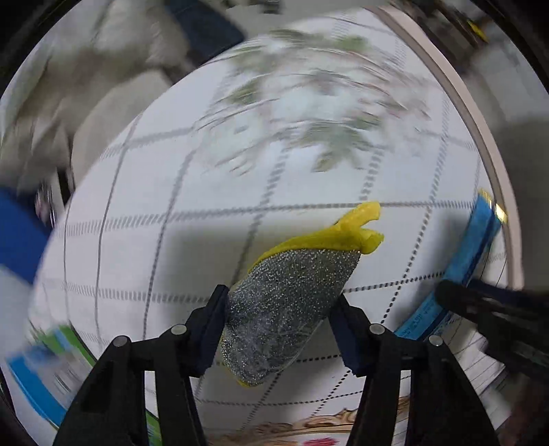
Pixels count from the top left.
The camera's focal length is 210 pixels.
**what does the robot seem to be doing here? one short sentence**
It seems to be picking up or putting down a scrubber on a table with a patterned white cover.

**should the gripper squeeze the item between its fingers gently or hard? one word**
Gently

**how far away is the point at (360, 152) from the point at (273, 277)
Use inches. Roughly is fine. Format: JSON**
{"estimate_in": 4}

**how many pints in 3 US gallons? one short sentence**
There are 24 US pints in 3 US gallons.

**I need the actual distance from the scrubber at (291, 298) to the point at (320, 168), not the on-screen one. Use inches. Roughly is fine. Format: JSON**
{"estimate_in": 3}

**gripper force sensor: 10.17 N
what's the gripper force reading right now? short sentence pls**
The gripper force sensor reads 10.17 N.

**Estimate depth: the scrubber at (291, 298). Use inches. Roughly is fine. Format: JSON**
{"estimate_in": 4}

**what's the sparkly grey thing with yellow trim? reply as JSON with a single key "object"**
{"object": "scrubber"}

